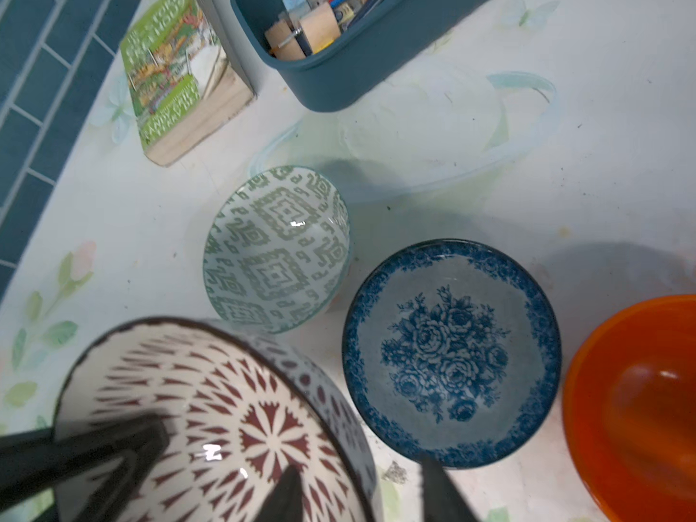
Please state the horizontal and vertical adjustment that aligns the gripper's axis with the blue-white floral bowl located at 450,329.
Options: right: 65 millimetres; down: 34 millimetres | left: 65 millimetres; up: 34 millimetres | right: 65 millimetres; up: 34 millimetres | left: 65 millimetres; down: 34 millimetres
right: 65 millimetres; down: 34 millimetres
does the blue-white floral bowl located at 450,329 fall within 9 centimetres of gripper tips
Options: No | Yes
No
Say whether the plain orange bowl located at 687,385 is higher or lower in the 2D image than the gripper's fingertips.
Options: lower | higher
higher
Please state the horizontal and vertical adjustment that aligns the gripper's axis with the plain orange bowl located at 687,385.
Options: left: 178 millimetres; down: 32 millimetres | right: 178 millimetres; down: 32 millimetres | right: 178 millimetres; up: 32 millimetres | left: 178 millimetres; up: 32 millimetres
right: 178 millimetres; down: 32 millimetres
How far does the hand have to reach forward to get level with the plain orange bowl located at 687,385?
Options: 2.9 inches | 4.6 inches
2.9 inches
